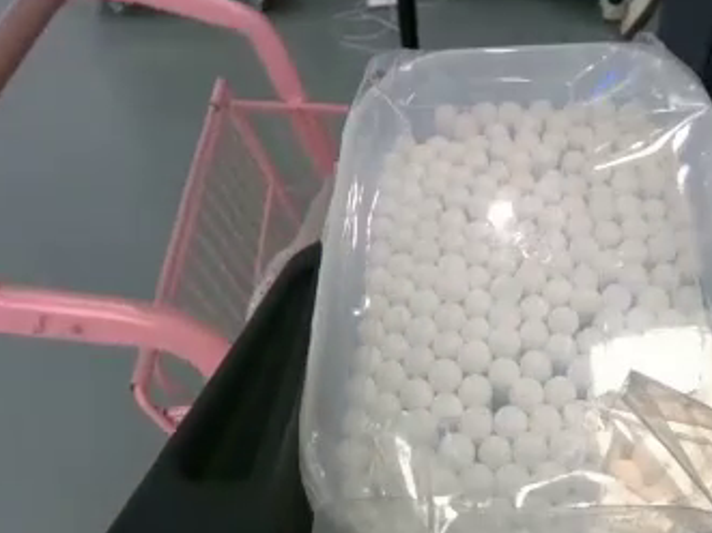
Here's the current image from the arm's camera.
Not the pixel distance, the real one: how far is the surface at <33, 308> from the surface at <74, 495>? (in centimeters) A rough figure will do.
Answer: 104cm
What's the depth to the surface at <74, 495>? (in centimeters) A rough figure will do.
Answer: 129cm
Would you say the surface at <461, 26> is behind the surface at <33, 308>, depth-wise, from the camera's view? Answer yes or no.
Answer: yes
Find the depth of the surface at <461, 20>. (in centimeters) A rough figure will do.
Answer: 235cm
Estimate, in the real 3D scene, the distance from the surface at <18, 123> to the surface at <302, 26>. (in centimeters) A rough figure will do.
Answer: 89cm
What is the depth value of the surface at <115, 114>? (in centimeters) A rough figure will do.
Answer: 212cm
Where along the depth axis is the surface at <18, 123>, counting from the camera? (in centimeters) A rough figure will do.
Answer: 211cm
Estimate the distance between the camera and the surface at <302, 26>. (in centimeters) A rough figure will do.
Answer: 242cm
